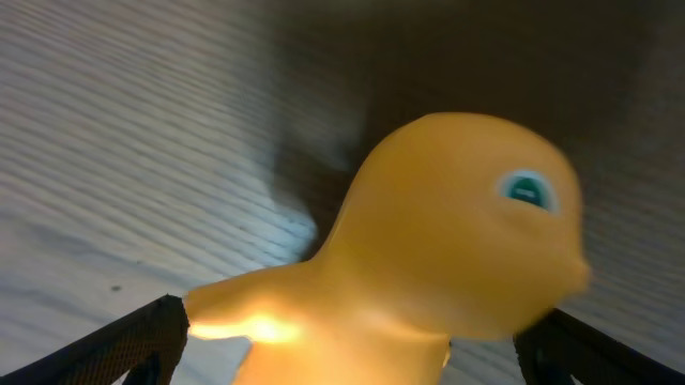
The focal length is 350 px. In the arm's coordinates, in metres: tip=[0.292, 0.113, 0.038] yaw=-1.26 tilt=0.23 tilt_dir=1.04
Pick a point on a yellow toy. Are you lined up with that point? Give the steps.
Yellow toy: pixel (447, 260)
Going straight down, the gripper lands at: (341, 316)
Error right in the picture: about 0.023 m
Error up in the picture: about 0.027 m
Picture right, in the arm's axes = (cos(yaw), sin(yaw)) = (cos(-1.26), sin(-1.26)) = (0.306, -0.952)
Picture up, in the arm's axes = (-sin(yaw), cos(yaw)) = (0.952, 0.306)
Move = error right * picture right + error up * picture up = 0.023 * (0.306, -0.952) + 0.027 * (0.952, 0.306) = (0.033, -0.014) m
Goal = tip + move = (0.292, 0.113) + (0.033, -0.014) = (0.325, 0.099) m
Length of the move = sqrt(0.033^2 + (-0.014)^2) = 0.036 m
Lined up (within 0.02 m)? 0.036 >= 0.02, so no
